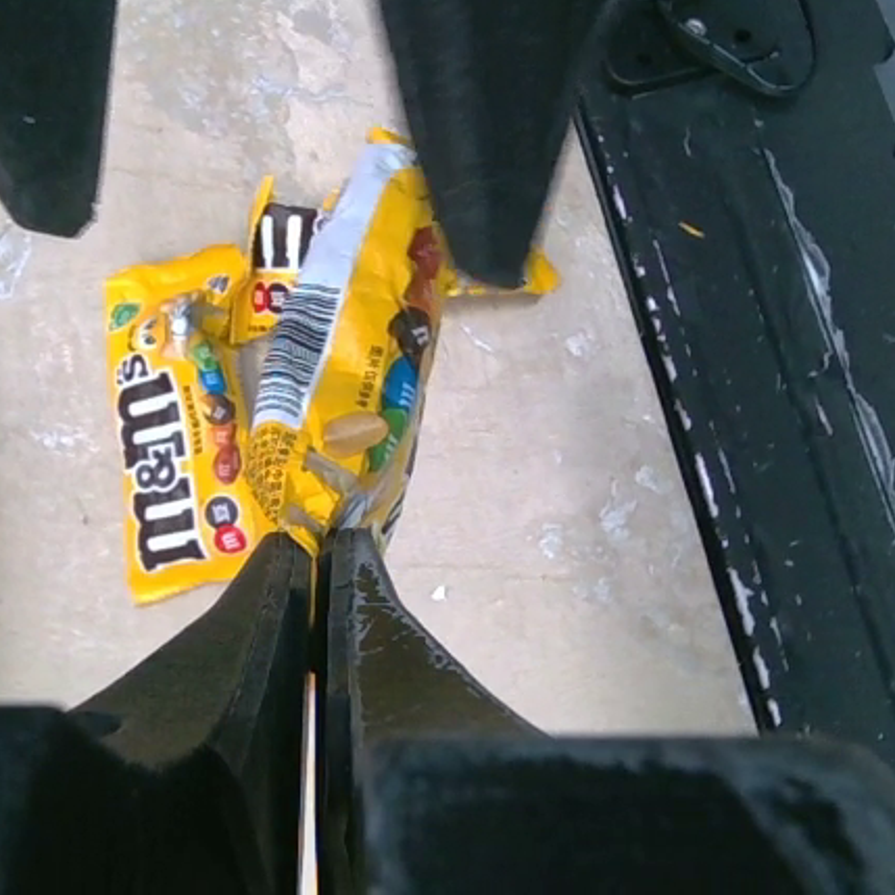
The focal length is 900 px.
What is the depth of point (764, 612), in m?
0.313
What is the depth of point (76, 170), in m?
0.151
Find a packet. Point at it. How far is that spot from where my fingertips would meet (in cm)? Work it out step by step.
Where the fingertips would meet: at (323, 554), depth ≈ 14.8 cm
Packet: at (192, 520), depth ≈ 32.1 cm
Ahead = object depth - fingertip depth = 32.1 - 14.8 = 17.3 cm
Right of the fingertips ≈ -5.6 cm
Down from the fingertips ≈ 1.7 cm
Straight-line distance = √(ahead² + right² + down²) = √(17.3² + (-5.6)² + 1.7²) = 18.3 cm
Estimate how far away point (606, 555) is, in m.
0.326
